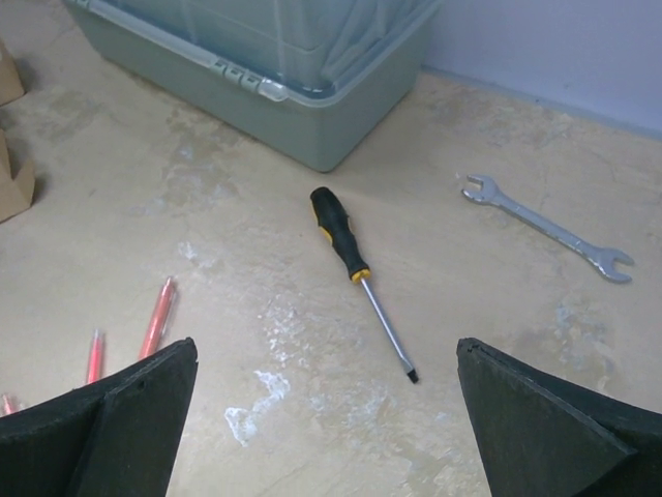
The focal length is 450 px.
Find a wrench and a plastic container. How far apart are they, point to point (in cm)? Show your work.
Wrench: at (487, 196), depth ≈ 45.0 cm
Plastic container: at (298, 72), depth ≈ 36.9 cm
Offset in the image plane ≈ 20.5 cm
Depth offset = 45.0 - 36.9 = 8.1 cm
Straight-line distance = √(offset in the image plane² + depth offset²) = √(20.5² + 8.1²) = 22.0 cm
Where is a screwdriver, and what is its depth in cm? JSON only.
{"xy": [332, 216], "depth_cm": 41.6}
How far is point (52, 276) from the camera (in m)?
0.425
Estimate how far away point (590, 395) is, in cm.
9.3
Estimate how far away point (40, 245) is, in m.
0.444
